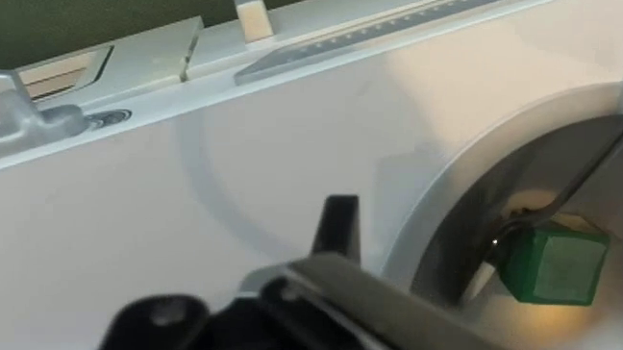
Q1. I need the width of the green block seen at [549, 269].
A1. It's about 3.9 cm across.

